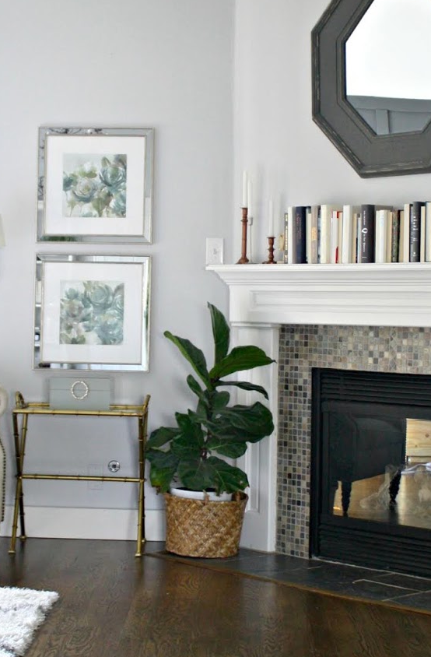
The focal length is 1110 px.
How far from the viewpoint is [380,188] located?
4616 millimetres

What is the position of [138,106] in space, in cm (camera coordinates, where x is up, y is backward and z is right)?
(106, -526, -37)

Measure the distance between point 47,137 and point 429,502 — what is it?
244cm

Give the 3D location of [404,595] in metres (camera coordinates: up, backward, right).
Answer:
(-1.01, -4.27, 0.72)

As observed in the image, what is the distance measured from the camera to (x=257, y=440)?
15.6 feet

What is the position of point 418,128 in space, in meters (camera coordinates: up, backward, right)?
(0.81, -4.47, 0.82)

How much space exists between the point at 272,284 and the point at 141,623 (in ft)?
5.34

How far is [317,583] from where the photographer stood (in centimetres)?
444

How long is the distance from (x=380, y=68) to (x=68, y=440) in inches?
88.5

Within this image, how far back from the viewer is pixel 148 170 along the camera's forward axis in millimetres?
5236

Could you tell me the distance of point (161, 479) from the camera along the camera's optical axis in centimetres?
473

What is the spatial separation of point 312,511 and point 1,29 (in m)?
2.72

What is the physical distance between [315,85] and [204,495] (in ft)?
6.01

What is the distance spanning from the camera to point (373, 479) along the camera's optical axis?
188 inches

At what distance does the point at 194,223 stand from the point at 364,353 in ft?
3.51

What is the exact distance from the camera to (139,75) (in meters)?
5.25

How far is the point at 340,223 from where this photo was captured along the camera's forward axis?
4594mm

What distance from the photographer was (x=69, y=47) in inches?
208
